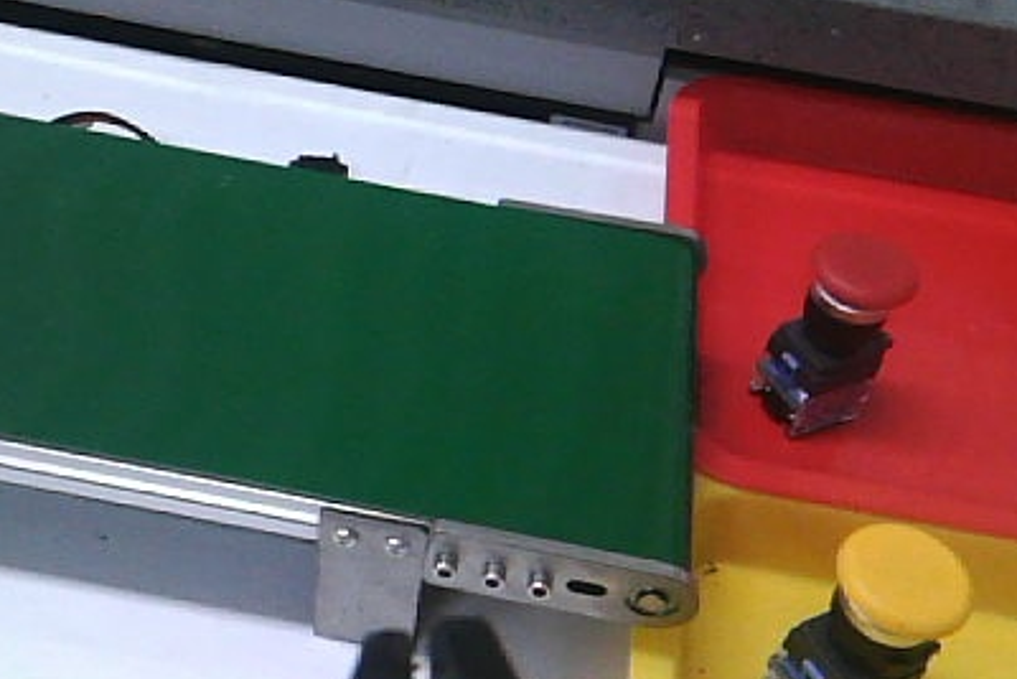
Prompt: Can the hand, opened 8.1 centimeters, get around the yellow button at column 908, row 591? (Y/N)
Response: Y

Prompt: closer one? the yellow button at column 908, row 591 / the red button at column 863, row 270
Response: the yellow button

